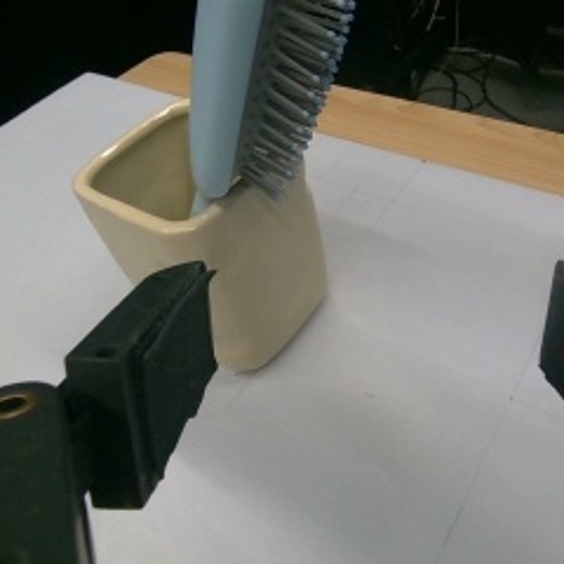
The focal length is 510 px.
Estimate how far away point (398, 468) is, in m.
0.23
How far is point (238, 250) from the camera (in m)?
0.21
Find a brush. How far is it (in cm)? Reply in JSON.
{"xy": [266, 41], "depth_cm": 14.1}
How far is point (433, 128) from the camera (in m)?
0.43
